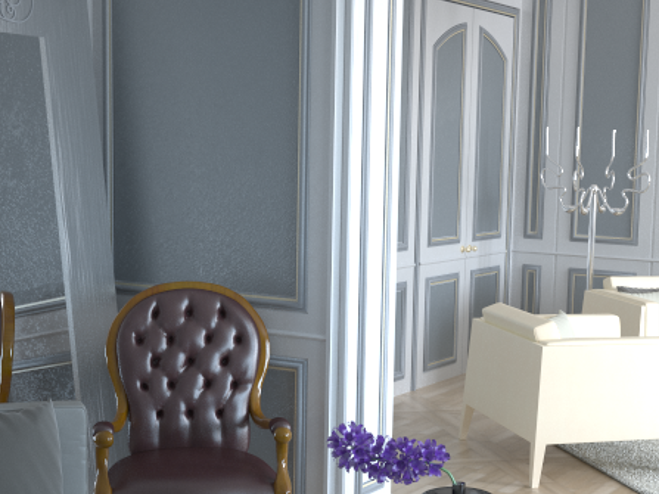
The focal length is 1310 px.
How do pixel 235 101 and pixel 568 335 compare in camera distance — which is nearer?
pixel 235 101

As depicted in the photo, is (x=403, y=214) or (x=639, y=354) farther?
(x=403, y=214)

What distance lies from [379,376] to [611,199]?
3.47m

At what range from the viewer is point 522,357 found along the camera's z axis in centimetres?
505

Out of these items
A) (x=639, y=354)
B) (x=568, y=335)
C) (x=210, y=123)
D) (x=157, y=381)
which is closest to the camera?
(x=157, y=381)

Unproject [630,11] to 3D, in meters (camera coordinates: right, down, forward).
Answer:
(1.69, -1.33, 7.31)

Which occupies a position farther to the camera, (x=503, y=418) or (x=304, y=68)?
(x=503, y=418)

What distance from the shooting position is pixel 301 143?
4.17 m

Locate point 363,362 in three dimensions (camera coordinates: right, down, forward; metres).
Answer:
(0.11, 0.37, 4.22)

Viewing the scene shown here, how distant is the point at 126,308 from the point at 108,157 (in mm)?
663

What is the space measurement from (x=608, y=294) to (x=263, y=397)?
2804mm

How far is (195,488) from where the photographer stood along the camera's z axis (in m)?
3.73

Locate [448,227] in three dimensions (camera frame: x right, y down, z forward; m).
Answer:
(0.64, -0.10, 7.04)

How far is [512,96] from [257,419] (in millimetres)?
4025

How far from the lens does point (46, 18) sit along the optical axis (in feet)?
14.1

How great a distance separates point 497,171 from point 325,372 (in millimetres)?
3583

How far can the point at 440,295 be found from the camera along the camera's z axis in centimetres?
700

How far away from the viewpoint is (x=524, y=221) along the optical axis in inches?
304

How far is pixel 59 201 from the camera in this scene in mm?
4305

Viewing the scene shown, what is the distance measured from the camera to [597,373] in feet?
16.2

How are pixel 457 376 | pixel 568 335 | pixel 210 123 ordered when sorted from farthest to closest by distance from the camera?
pixel 457 376 > pixel 568 335 > pixel 210 123

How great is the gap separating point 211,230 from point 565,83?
146 inches

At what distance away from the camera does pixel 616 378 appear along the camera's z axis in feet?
16.2
